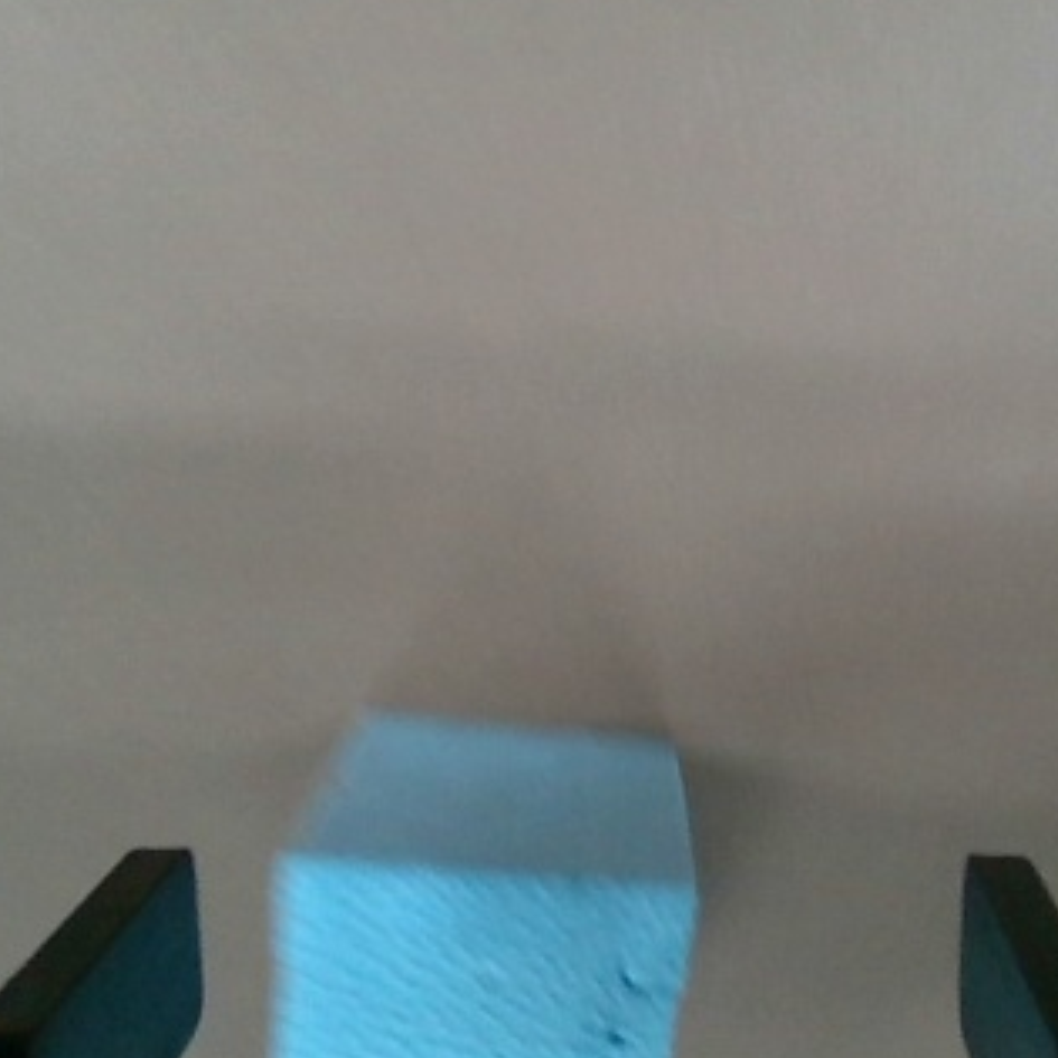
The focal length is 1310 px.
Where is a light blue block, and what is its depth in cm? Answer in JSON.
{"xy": [478, 962], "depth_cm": 18.3}
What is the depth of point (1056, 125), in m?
0.23
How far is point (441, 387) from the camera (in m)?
0.23
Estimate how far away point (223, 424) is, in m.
0.23
